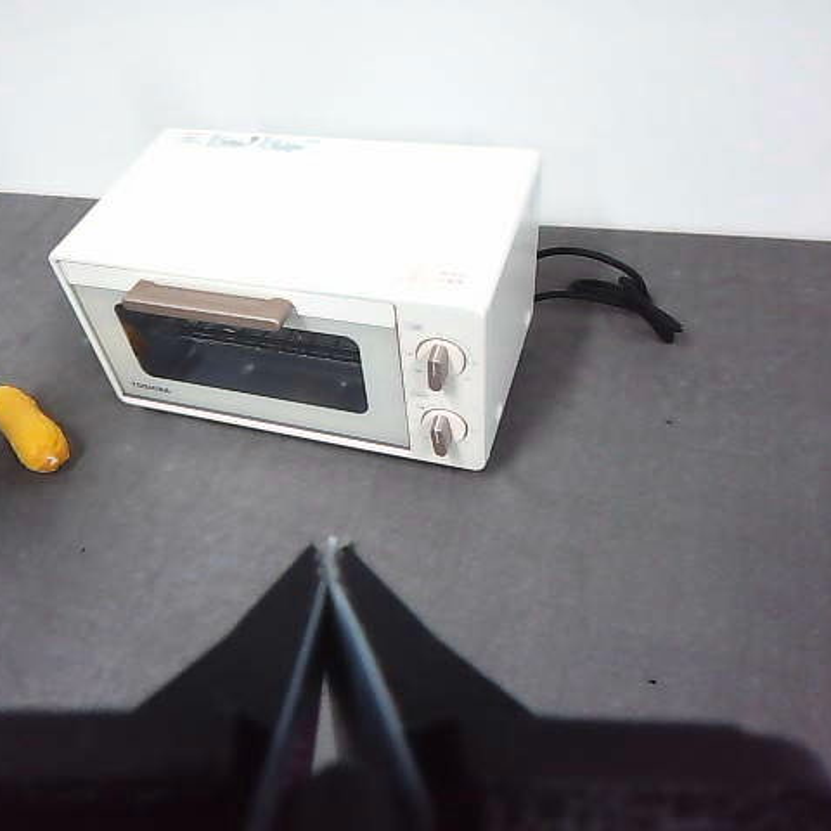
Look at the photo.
Operator: How wide do my fingers need to spread to hold the yellow ridged vegetable located at (37, 440)? [millimeters]
Robot: 40 mm
Operator: What is the depth value of the yellow ridged vegetable located at (37, 440)? [millimeters]
Robot: 719 mm
